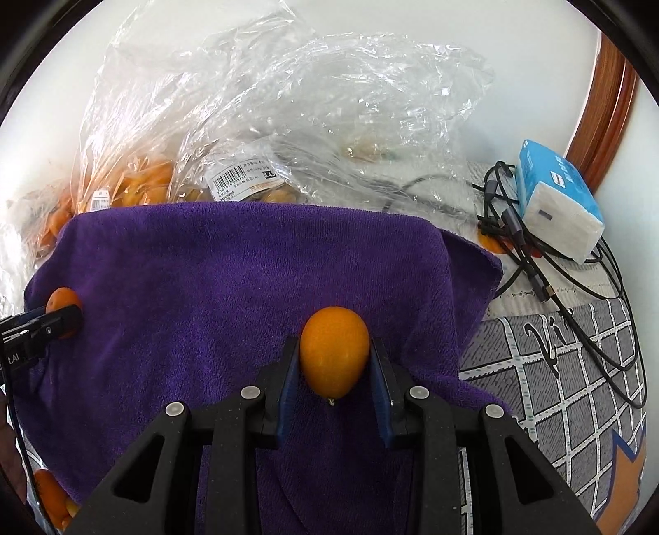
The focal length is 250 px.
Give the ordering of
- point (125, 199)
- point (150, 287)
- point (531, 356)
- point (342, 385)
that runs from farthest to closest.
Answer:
point (125, 199)
point (150, 287)
point (531, 356)
point (342, 385)

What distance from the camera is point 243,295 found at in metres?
0.143

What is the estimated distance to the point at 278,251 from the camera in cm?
14.9

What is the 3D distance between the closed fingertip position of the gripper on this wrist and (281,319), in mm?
34

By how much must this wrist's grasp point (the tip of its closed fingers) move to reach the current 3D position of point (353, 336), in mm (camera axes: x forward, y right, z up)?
(-25, 7, 13)

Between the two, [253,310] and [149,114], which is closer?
[253,310]

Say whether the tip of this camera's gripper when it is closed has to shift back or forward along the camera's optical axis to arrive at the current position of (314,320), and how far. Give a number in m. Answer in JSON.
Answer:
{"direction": "back", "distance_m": 0.018}

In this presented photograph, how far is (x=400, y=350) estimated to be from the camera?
11.7cm

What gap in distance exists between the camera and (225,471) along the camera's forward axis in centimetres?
4.1

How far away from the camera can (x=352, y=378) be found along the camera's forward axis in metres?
0.099

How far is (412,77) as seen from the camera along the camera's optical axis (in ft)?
0.417

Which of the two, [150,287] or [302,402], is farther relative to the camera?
[150,287]

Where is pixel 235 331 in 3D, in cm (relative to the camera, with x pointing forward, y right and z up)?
(13.1, -5.4, -2.8)

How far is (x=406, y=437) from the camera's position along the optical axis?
0.061 m

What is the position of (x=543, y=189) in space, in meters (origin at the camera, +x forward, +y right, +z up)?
(0.153, 0.180, 0.077)

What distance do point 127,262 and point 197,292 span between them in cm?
8.5

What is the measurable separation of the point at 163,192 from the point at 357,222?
0.605 feet

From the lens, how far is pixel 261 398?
72 millimetres

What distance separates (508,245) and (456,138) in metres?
0.105

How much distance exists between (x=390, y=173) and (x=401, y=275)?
4.31 inches

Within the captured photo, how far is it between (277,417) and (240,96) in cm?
23.3

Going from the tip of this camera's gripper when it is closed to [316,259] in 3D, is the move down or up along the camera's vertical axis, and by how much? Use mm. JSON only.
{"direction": "up", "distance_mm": 48}

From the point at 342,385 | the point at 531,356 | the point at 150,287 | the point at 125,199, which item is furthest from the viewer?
the point at 125,199

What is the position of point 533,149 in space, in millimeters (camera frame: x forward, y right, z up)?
(199, 234, 153)

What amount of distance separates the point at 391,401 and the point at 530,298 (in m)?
0.153

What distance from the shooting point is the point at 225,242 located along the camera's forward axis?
0.496ft
